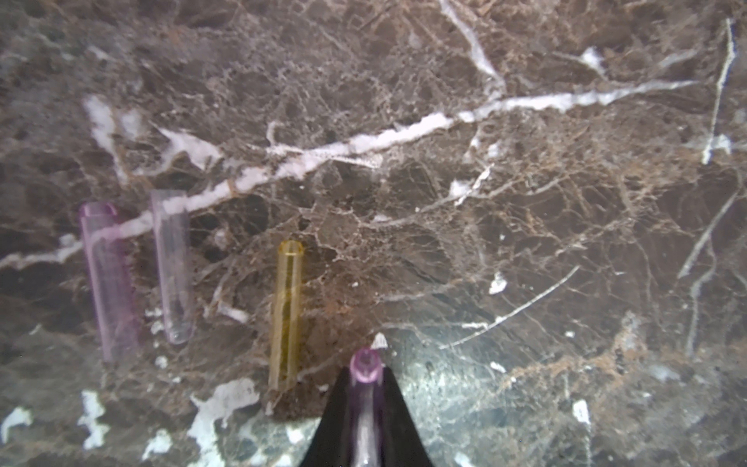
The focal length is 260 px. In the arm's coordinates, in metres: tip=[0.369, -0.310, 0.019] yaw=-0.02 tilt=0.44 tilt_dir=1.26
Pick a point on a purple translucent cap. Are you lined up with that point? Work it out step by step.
Purple translucent cap: at (365, 362)
Where the gripper would land: (365, 380)
Error right in the picture ≈ -0.001 m
Error up in the picture ≈ 0.010 m
Picture right, in the arm's axes = (cos(yaw), sin(yaw)) = (cos(-0.02), sin(-0.02)) = (1.000, -0.020)
Picture up, in the arm's axes = (-sin(yaw), cos(yaw)) = (0.020, 1.000)
Move = error right · picture right + error up · picture up = -0.001 · (1.000, -0.020) + 0.010 · (0.020, 1.000) = (-0.001, 0.010) m
New position = tip + move = (0.369, -0.310) + (-0.001, 0.010) = (0.368, -0.300) m
Length of the move = √((-0.001)² + 0.010²) = 0.010 m
Lined up (within 0.02 m)? 0.010 < 0.02, so yes
